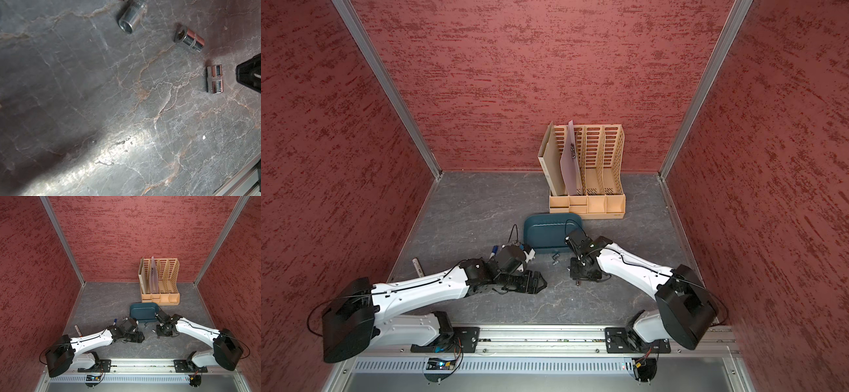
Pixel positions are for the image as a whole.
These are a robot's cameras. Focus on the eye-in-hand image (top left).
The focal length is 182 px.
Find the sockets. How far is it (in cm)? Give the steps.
Pixel: (215, 79)
Endpoints: (214, 65), (215, 93)
Apparent size = √((215 − 214)² + (93 − 65)²) = 28 px
Actual size ≈ 3.0 cm
Distance = focal length × actual size ÷ apparent size = 182 × 3.0 ÷ 28 = 19.5 cm
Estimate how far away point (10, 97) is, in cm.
11.7
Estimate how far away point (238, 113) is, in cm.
25.2
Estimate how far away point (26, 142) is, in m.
0.124
